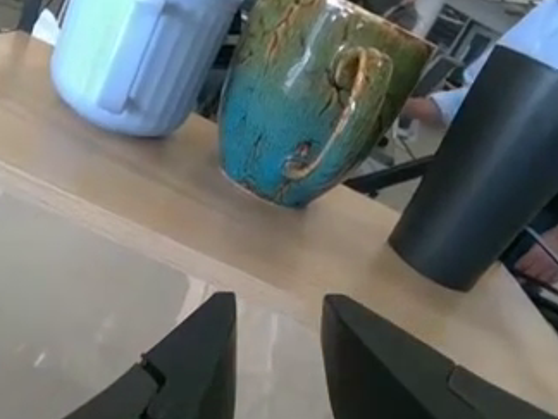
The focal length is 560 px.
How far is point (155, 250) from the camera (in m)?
0.241
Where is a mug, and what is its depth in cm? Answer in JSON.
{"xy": [150, 12], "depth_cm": 26.1}
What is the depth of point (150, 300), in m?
0.474
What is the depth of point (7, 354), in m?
0.357
